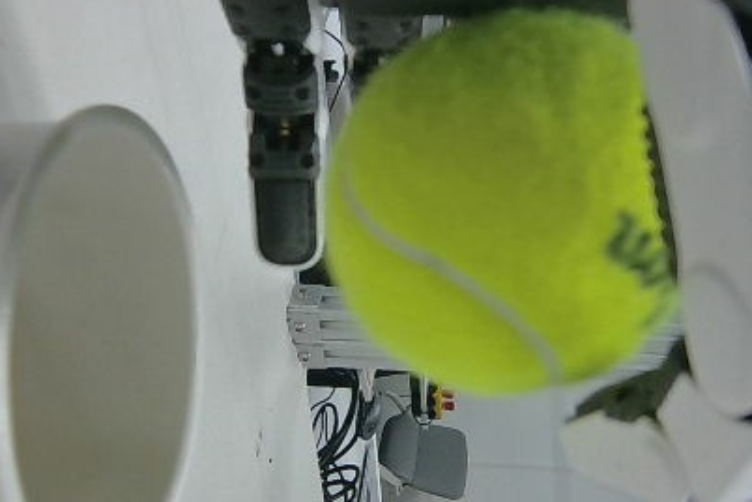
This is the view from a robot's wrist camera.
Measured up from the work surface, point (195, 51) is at 0.0 inches.
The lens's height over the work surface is 6.3 inches.
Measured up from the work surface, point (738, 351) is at 7.2 inches.
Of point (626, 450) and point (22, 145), point (22, 145) is lower.
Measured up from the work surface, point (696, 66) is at 7.0 inches.
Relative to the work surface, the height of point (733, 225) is 7.2 inches.
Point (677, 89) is 6.9 inches above the work surface.
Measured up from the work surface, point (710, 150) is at 7.1 inches.
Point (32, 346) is 1.9 inches above the work surface.
